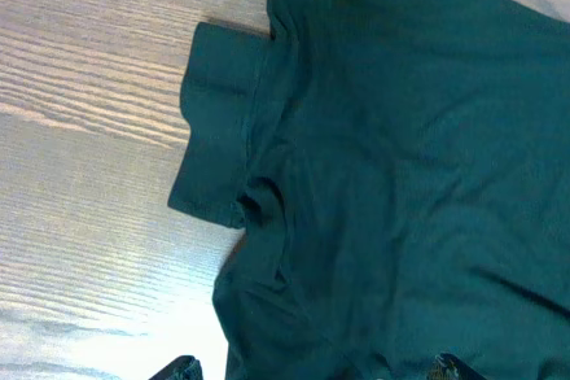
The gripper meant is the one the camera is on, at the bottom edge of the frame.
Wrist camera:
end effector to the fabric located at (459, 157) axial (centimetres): 36.3
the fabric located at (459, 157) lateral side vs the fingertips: right
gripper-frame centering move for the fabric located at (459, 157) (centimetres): right by 15.2, down by 5.8
